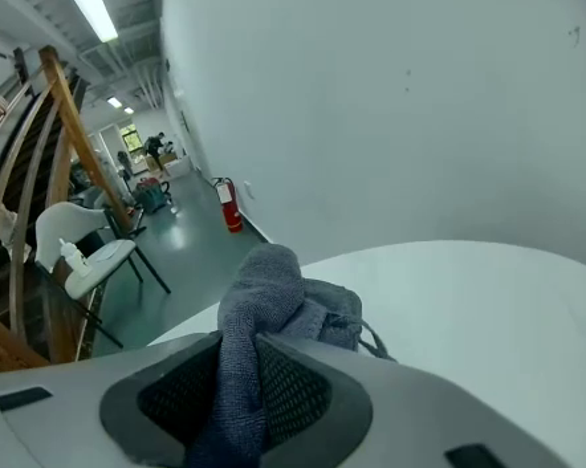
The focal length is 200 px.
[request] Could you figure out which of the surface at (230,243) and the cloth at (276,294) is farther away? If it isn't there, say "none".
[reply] surface at (230,243)
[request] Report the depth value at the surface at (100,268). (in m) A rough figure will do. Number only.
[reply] 0.7
